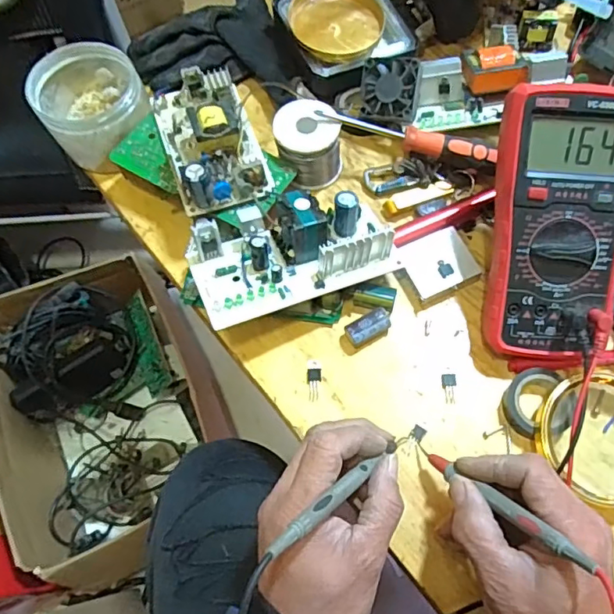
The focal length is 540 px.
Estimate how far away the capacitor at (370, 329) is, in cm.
40.9
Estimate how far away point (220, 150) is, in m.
0.406
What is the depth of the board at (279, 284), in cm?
39.2
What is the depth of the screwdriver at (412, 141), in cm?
44.3
